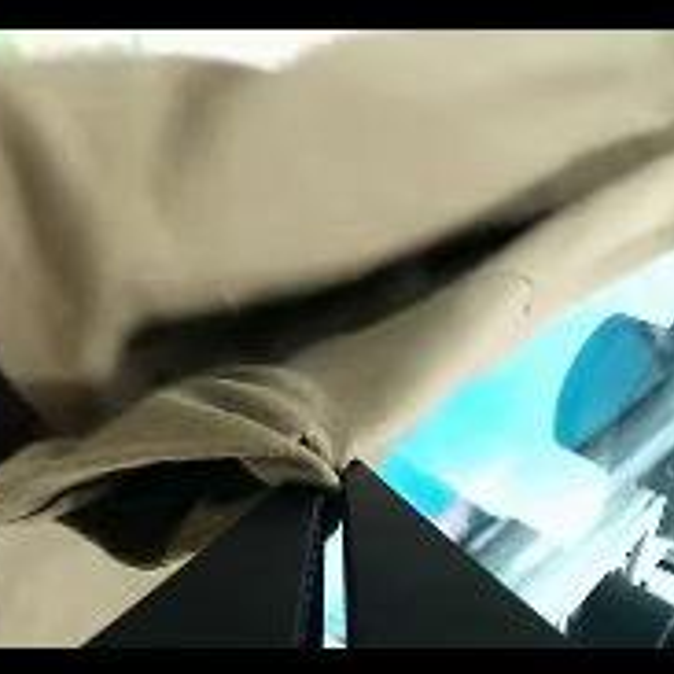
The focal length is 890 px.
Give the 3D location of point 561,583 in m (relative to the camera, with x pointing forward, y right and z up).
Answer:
(0.765, 0.195, -0.214)

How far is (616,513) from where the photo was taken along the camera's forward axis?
85.7 cm

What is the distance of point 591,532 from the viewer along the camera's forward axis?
2.659ft

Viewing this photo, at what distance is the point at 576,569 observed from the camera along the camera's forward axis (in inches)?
30.98

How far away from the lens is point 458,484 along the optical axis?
556 millimetres

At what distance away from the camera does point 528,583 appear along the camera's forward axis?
706 mm

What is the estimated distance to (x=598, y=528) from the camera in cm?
82.8

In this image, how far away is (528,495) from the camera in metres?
0.657

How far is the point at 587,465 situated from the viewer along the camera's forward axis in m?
0.739

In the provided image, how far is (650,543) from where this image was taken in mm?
958
